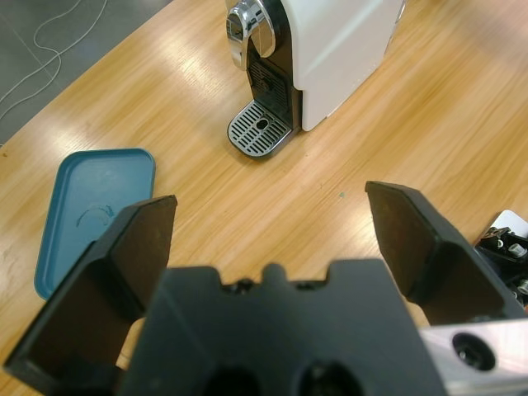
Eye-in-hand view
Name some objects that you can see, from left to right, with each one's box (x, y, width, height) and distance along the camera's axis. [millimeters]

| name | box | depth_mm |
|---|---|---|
| black mechanical part | [5, 196, 172, 199] | 60 |
| blue plastic tray | [35, 148, 120, 151] | 403 |
| white coffee machine | [226, 0, 179, 158] | 245 |
| black mechanical part | [365, 182, 160, 143] | 73 |

